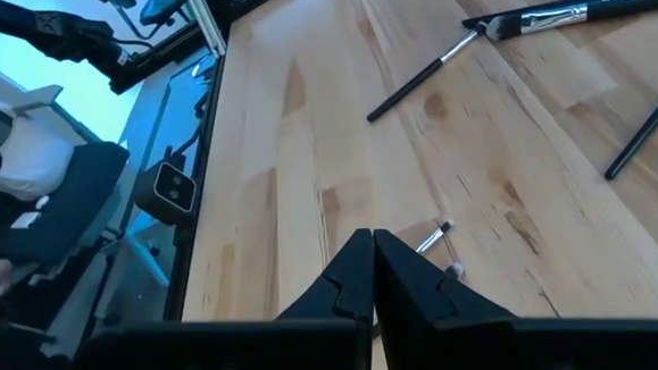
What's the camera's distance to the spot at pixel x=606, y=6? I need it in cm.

26.0 centimeters

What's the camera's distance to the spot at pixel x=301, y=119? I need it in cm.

38.1 centimeters

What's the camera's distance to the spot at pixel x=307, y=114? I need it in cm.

38.1 centimeters

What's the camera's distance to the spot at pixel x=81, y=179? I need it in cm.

138.3 centimeters

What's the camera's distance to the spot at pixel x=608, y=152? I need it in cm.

20.8 centimeters

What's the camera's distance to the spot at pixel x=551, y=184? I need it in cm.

21.4 centimeters

